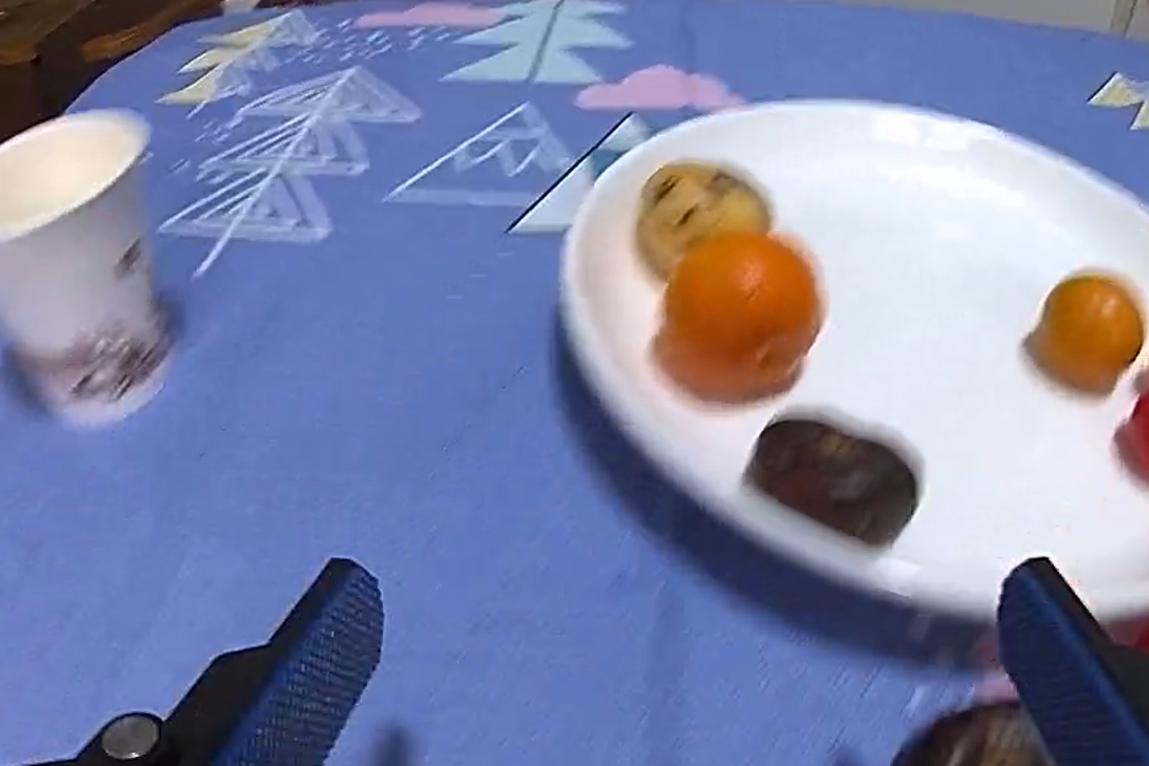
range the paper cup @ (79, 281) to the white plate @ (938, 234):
12.3 inches.
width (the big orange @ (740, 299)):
1.7 inches.
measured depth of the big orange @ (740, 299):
8.5 inches.
